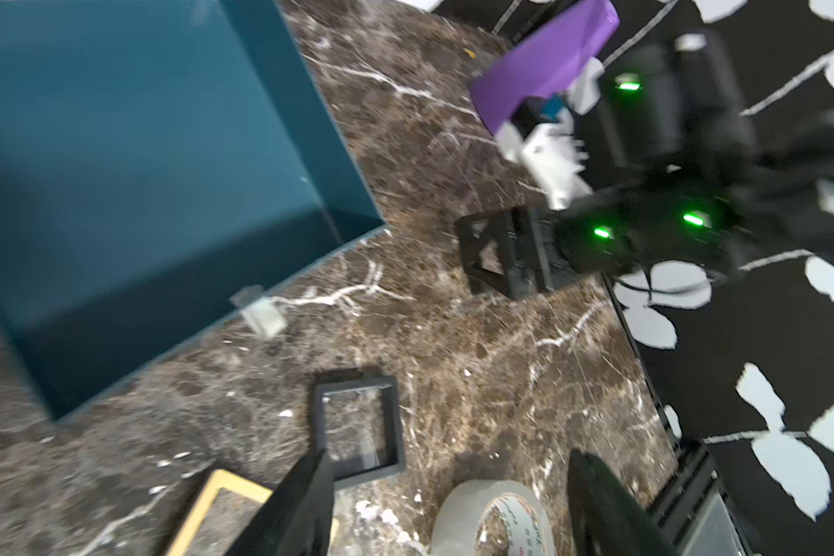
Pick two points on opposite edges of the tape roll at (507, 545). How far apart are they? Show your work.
Physical size ≈ 10.4 cm
Edge pixels: (431, 545), (553, 545)
Size in pixels = 553 - 431 = 122 px
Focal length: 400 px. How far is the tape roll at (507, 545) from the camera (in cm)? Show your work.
Depth = focal length * physical size / size in pixels = 400 * 10.4 / 122 = 34.1 cm
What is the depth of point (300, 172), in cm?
30.0
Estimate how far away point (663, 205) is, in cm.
23.3
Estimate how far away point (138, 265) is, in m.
0.226
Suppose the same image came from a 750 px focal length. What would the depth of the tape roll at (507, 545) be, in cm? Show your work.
Depth = focal length * physical size / size in pixels = 750 * 10.4 / 122 = 63.9 cm
